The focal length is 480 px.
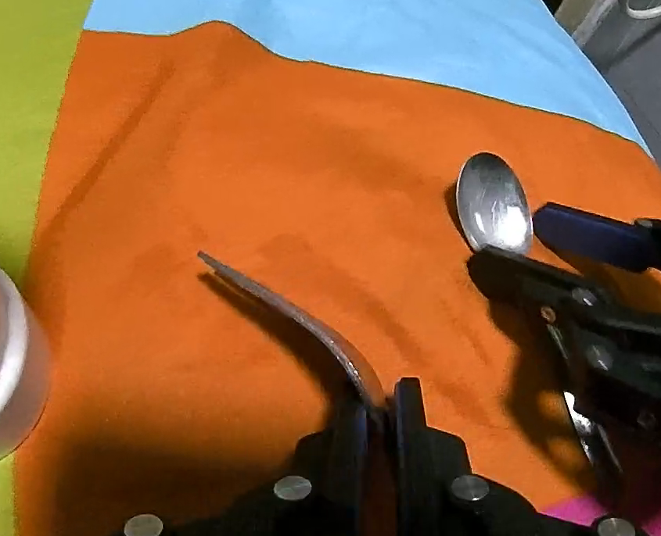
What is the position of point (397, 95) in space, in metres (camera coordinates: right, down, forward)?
(0.030, -0.079, 0.208)

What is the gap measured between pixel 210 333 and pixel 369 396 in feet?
0.15

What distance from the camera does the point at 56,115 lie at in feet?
0.49

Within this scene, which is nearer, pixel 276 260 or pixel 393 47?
pixel 276 260

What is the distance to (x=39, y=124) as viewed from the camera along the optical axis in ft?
0.48

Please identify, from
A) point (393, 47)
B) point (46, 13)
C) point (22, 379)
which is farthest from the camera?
point (393, 47)

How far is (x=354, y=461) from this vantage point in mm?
87

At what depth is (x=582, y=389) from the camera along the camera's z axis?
10.7cm

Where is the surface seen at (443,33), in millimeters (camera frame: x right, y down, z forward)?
(63, -138, 252)

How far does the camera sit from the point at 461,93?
224 mm

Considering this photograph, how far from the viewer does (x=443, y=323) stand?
0.15 metres

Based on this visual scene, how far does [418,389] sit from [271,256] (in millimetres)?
62

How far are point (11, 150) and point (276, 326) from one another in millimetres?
113

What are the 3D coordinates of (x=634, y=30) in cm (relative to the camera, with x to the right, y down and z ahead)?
(57.8, -46.7, 71.0)

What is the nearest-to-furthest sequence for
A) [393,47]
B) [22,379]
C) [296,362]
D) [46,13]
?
[22,379] → [296,362] → [46,13] → [393,47]

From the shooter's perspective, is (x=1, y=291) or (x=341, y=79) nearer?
(x=1, y=291)

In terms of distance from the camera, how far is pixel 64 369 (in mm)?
116

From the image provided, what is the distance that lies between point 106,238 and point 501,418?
0.13 meters

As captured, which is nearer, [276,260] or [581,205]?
[276,260]

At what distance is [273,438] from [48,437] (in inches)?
2.44

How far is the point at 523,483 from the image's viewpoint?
5.05 inches

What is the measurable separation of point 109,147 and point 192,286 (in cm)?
6.0

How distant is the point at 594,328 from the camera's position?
0.392ft
